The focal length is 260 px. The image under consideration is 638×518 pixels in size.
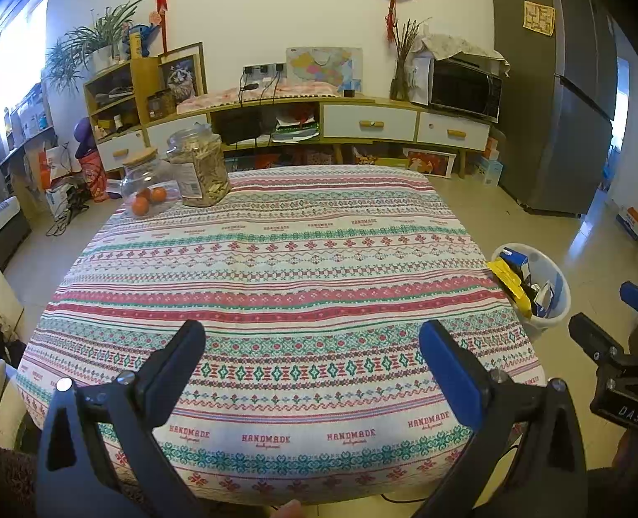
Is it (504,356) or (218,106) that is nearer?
(504,356)

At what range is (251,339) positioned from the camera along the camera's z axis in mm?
249

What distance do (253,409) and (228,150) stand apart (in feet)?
3.900

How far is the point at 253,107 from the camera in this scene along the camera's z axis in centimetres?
109.0

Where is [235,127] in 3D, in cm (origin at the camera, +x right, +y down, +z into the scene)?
(-40.9, -64.8, 108.8)

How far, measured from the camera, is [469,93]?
2.933 feet

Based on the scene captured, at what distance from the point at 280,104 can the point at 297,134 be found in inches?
7.84

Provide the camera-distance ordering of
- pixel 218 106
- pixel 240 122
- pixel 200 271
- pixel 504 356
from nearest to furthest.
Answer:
pixel 504 356
pixel 200 271
pixel 218 106
pixel 240 122

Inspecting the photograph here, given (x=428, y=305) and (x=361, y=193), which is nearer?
(x=428, y=305)

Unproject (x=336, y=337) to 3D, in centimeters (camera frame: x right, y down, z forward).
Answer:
(1.8, 8.0, 25.3)

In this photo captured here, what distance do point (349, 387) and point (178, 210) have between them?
43.4 centimetres

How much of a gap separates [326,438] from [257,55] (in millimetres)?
1508

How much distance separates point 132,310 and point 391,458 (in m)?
0.334

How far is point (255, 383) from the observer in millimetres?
212

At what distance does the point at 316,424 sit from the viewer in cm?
18.2

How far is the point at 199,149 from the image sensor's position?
38.6 cm

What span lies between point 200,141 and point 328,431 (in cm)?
46.8

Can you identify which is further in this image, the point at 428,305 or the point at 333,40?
the point at 333,40

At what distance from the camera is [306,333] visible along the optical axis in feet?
0.843

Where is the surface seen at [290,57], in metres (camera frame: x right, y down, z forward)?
(-0.140, -1.054, 1.029)

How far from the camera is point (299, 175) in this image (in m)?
0.533

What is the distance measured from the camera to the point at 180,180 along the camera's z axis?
41.3cm

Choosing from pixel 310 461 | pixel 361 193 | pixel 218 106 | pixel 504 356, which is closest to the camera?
pixel 310 461
